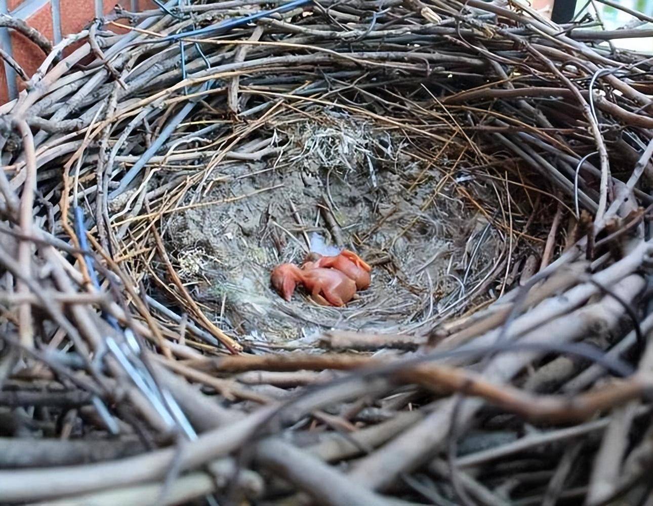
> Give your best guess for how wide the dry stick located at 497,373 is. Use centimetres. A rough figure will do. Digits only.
1
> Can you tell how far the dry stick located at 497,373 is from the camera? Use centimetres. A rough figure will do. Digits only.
40
